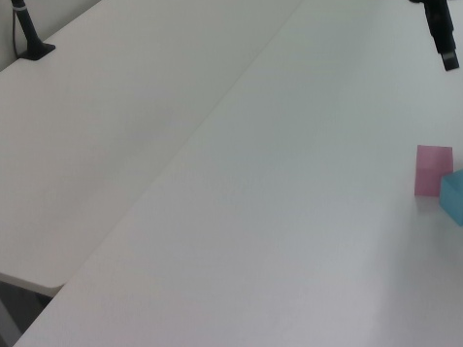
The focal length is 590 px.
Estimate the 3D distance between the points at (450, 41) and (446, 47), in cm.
1.1
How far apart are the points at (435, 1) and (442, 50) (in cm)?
7.2
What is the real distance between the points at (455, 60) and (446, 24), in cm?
7.5
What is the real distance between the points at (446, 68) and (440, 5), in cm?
10.1
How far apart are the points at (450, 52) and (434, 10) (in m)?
0.069
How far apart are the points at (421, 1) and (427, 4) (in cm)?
1.0
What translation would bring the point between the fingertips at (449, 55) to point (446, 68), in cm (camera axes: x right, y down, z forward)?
-1.5, 2.4, -4.2
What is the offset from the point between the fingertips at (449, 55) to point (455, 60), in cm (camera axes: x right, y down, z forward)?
-0.4, 1.2, -5.1
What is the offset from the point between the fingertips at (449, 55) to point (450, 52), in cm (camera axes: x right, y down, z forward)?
-1.5, 0.2, -6.5
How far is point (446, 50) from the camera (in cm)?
87.2
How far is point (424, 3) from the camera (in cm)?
87.6
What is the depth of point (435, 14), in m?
0.871
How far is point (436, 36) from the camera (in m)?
0.864
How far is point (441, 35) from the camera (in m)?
0.863
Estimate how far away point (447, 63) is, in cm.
90.3
